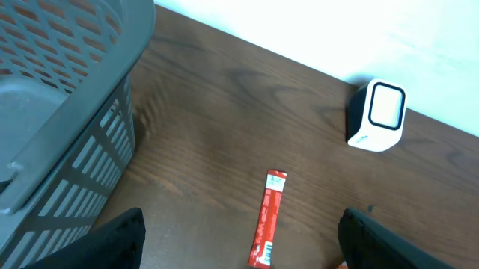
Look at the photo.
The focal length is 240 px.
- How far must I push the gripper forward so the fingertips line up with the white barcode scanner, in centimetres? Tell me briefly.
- Close to 36.0 cm.
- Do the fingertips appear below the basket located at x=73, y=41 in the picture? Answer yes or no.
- Yes.
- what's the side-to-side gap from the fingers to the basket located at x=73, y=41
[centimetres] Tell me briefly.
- From here, 17.3 cm left.
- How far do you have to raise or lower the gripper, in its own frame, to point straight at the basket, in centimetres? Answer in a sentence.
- That's 5.0 cm up, gripper frame.
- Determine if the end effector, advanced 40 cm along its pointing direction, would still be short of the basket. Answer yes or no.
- No
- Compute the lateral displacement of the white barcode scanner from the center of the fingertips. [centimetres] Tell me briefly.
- Something like 25.3 cm right.
